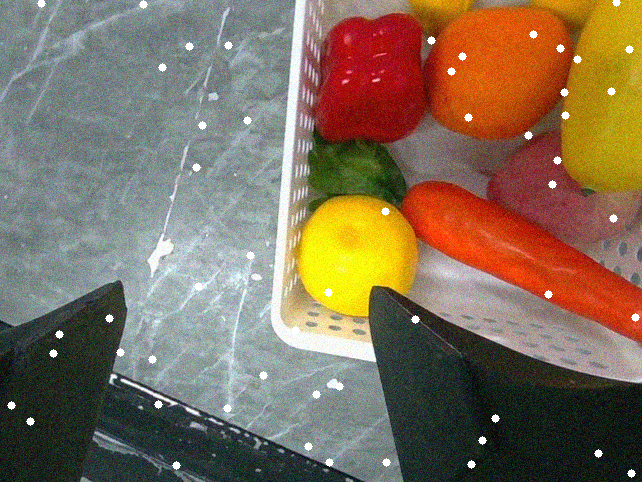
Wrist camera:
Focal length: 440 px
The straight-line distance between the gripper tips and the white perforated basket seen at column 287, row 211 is 10.6 centimetres.
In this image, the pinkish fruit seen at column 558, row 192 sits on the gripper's right.
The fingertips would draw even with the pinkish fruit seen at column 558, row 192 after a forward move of 9.0 centimetres.
